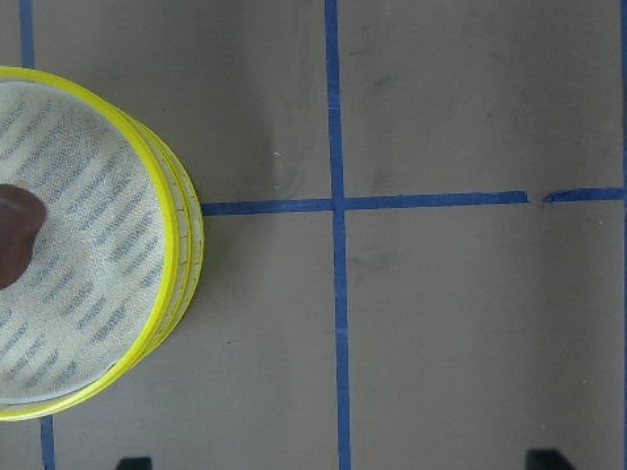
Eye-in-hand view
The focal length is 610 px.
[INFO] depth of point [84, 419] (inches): 19
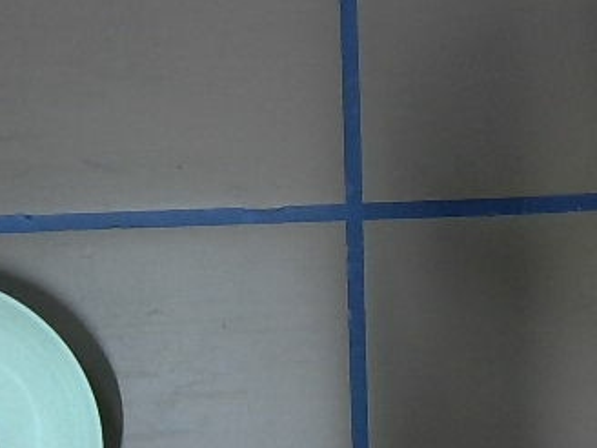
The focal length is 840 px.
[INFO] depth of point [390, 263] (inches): 19
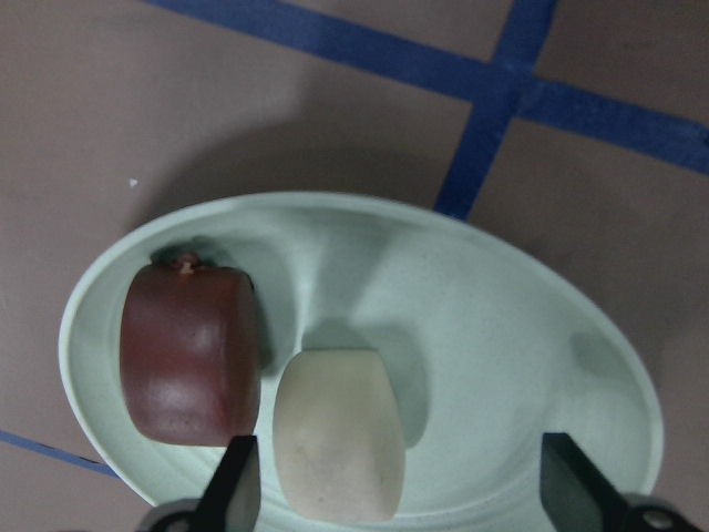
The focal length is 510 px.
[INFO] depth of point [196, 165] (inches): 6
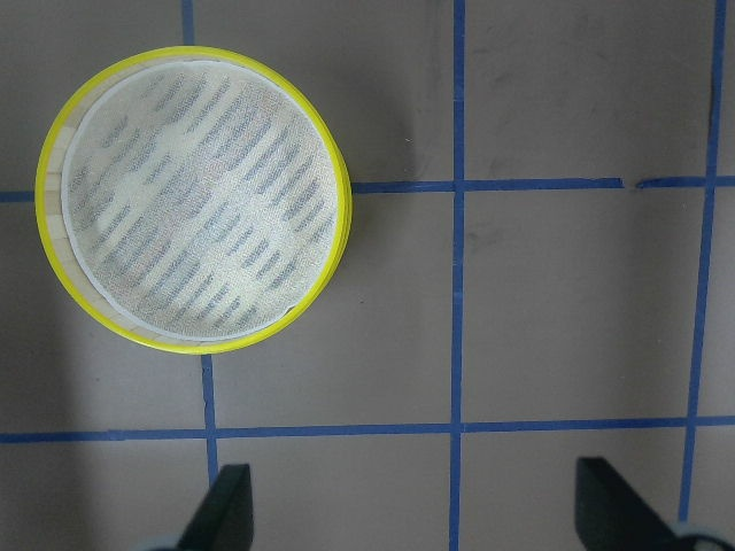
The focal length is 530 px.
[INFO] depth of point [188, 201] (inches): 16
